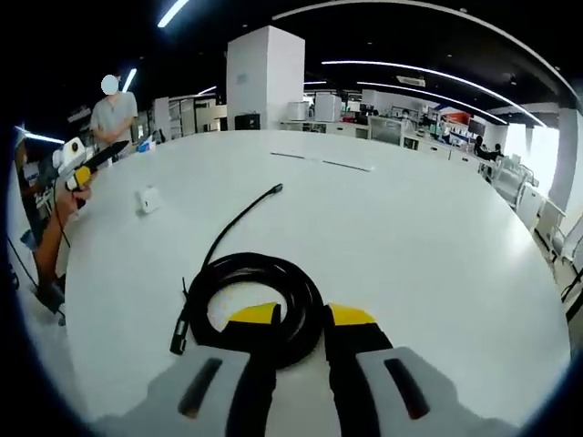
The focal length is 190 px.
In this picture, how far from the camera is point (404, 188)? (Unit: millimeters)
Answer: 334 mm or so.
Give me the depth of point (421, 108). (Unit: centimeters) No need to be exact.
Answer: I'd say 477 cm.
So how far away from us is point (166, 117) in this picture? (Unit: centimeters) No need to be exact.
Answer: Looks like 457 cm.
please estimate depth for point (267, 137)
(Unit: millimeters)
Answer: Looks like 885 mm.
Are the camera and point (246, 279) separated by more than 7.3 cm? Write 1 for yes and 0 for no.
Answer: 1
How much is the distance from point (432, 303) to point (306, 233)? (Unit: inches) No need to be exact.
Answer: roughly 6 in
